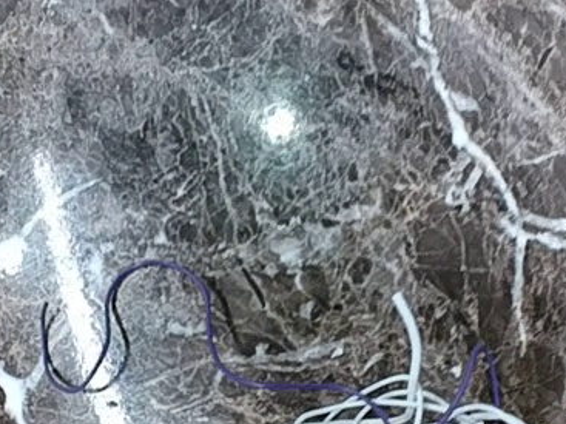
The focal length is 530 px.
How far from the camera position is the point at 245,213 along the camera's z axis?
0.682 feet

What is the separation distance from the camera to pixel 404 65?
0.22 metres

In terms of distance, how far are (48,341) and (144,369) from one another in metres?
0.05

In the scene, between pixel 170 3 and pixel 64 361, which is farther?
pixel 170 3

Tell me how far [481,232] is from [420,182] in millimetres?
31

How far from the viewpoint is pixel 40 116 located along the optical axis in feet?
0.78

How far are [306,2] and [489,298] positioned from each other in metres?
0.16

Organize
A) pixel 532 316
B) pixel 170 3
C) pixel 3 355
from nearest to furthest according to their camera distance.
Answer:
1. pixel 532 316
2. pixel 3 355
3. pixel 170 3

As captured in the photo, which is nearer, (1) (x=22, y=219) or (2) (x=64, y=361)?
(2) (x=64, y=361)

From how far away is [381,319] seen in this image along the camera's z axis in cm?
18.9

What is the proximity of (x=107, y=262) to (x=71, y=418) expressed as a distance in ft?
0.22

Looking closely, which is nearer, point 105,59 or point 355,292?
point 355,292

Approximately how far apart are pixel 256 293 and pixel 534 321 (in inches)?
4.18

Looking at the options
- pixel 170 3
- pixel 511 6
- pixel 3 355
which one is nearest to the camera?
pixel 3 355

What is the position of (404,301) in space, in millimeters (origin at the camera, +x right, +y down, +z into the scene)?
(45, 33, 190)

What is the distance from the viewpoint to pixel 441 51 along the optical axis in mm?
220

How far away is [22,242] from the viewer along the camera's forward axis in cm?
21.7

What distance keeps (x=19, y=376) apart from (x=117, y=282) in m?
0.06

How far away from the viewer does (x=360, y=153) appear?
0.21 meters

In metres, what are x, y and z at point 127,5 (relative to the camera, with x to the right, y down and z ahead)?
(-0.080, -0.107, 0.252)

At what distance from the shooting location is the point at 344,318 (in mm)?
191

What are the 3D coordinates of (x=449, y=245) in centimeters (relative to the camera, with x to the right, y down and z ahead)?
(6.3, 1.3, 19.4)

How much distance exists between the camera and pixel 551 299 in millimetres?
182
